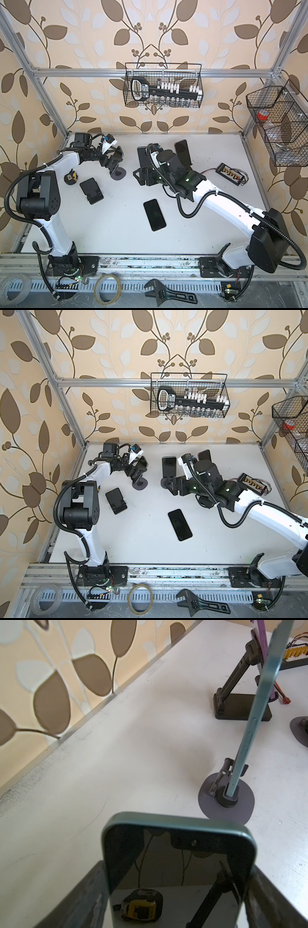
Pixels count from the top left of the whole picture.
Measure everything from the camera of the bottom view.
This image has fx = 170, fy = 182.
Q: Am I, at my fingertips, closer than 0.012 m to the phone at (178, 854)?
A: No
